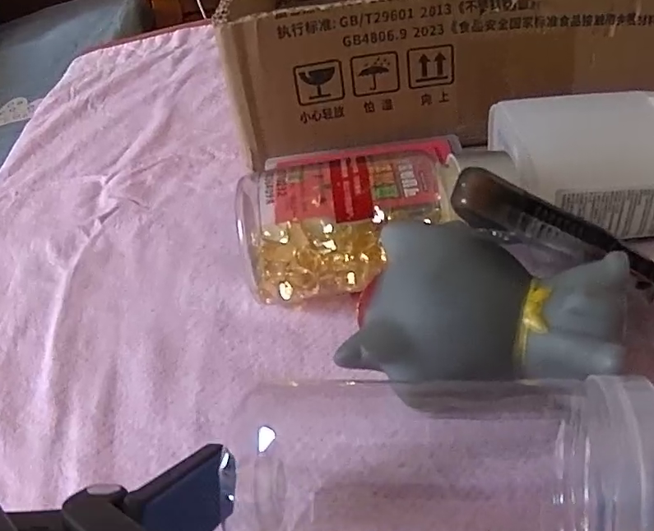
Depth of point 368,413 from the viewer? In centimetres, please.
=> 12
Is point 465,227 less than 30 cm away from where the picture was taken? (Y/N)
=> Y
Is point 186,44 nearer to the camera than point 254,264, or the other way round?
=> point 254,264
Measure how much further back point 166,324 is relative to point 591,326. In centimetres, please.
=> 8
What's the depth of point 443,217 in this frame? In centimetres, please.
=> 19
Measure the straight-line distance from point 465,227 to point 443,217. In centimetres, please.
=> 2
